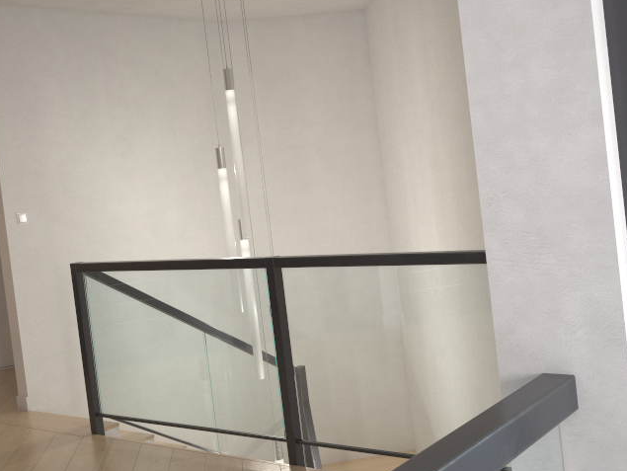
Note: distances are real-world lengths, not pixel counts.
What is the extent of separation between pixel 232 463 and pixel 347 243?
11.7 feet

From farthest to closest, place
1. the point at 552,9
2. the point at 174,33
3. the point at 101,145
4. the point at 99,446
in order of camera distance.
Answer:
the point at 174,33, the point at 101,145, the point at 99,446, the point at 552,9

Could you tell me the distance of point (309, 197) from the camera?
303 inches

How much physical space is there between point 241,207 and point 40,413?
1.87 meters

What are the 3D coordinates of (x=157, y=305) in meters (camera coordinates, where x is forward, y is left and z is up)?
(4.78, 0.83, -0.37)

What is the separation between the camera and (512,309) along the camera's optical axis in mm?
1272

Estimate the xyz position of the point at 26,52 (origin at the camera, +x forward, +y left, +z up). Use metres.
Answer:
(6.04, 1.96, 1.25)

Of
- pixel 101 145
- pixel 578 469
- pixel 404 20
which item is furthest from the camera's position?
pixel 101 145

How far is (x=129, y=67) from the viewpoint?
22.0ft

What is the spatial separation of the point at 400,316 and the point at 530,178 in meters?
2.59

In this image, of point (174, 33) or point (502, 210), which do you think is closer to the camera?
point (502, 210)

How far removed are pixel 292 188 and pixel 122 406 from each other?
120 inches

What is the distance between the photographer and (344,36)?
761cm

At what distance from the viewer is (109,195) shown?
6.54 m

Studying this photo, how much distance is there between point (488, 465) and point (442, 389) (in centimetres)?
272

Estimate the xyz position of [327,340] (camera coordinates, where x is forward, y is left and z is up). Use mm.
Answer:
(4057, -66, -478)

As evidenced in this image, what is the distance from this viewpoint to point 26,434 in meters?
5.43

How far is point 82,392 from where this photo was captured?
633 cm

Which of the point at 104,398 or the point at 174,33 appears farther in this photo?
the point at 174,33

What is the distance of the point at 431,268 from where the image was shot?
364cm

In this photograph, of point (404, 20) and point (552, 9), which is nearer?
point (552, 9)

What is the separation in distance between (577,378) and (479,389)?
95.0 inches

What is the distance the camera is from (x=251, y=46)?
7.54 m
